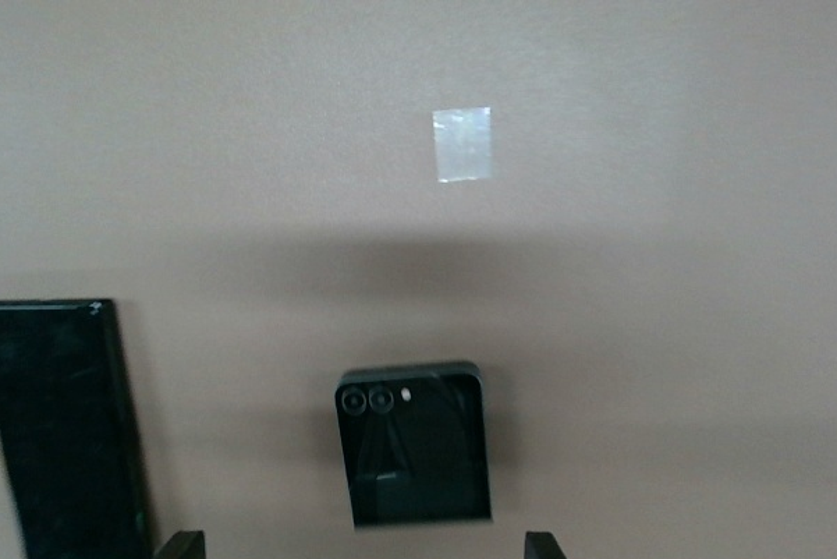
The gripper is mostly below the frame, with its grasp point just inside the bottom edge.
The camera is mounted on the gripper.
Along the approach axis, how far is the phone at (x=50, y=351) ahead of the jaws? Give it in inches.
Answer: Approx. 4.3 inches.
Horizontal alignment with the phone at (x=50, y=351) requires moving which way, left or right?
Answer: Left, that's it.
